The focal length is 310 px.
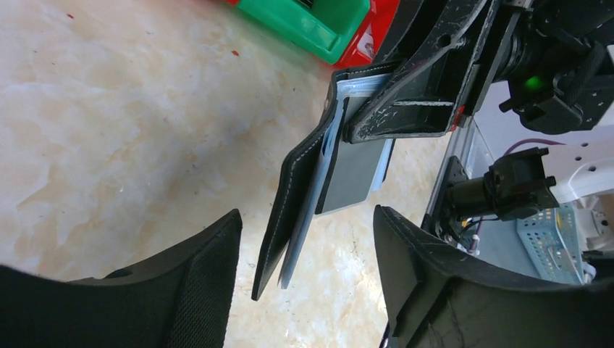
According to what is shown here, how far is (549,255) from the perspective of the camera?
0.749 meters

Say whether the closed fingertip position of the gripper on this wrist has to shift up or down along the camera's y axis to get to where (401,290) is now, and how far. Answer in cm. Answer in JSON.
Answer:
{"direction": "down", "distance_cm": 2.1}

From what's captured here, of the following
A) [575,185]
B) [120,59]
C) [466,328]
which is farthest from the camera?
[575,185]

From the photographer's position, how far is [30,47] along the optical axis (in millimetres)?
180

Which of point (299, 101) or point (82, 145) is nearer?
point (82, 145)

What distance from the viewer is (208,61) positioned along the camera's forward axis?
26.3cm

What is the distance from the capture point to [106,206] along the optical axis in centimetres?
18.8

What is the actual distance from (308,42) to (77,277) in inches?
10.58

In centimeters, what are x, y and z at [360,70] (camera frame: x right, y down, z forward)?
(3.0, -6.3, 19.0)

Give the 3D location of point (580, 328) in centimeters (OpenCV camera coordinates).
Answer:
(3.7, 2.1, 4.2)

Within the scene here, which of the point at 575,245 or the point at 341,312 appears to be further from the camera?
the point at 575,245

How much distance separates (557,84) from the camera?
0.241 metres

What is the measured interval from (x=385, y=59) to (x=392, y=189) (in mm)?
247

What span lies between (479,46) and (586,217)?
1426 millimetres

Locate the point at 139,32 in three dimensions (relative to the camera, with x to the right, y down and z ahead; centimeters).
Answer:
(-12.7, -10.4, 22.7)

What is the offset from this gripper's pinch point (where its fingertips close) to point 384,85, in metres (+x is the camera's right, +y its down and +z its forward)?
(0.045, -0.074, 0.043)

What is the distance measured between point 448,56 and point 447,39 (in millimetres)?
21

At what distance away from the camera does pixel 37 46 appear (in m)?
0.182

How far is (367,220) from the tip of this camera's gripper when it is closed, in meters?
0.231

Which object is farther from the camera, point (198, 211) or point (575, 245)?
point (575, 245)

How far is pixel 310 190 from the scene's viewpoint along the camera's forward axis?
0.150 metres

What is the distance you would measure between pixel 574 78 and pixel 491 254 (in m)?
0.471

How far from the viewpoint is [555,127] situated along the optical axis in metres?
0.282

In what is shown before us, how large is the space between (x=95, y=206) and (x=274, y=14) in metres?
0.212

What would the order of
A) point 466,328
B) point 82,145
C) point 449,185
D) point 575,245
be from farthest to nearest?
point 575,245
point 449,185
point 82,145
point 466,328

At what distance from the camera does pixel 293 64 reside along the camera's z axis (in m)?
0.339

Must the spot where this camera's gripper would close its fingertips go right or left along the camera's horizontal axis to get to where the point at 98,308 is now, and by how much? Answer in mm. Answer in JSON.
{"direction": "left", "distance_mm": 34}
